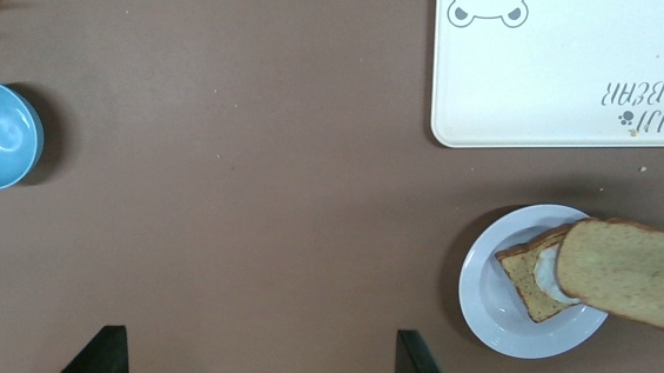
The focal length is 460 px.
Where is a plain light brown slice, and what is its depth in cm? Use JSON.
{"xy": [610, 260], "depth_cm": 51.7}
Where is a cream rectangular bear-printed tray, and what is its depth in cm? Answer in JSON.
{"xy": [550, 24], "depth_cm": 58.6}
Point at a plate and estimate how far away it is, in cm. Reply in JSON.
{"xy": [495, 313], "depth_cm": 63.2}
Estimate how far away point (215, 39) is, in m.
0.583
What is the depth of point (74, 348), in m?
0.648
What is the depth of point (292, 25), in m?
0.582
